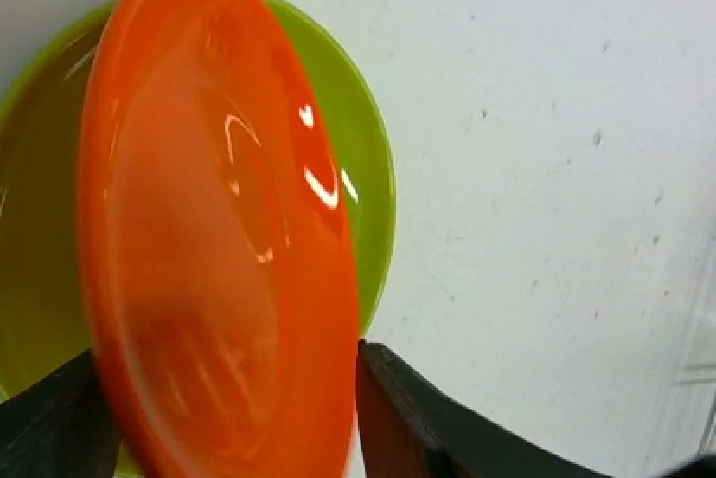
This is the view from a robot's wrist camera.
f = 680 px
**Question:** I need the approach-axis distance from the fingertips to the round lime-green plastic plate at [16, 236]. Answer in centimeters.
**Answer:** Around 3.8 cm

**Question:** I need the approach-axis distance from the fingertips to the orange plate at [213, 224]. Answer in centimeters.
**Answer:** Around 3.0 cm

**Question:** Need the left-right offset of the orange plate at [213, 224] wrt the fingertips. Answer in centimeters.
**Answer:** Left: 0.6 cm

**Question:** Does the round lime-green plastic plate at [16, 236] appear on the left or right relative to the tool tip?
**Answer:** Left

